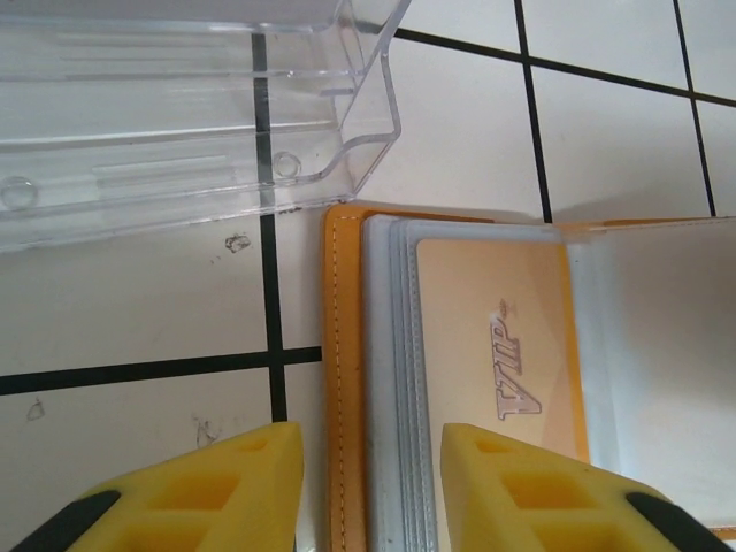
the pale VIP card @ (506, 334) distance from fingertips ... 5.8 cm
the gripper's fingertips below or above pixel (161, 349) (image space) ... below
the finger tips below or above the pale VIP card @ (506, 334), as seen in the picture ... below
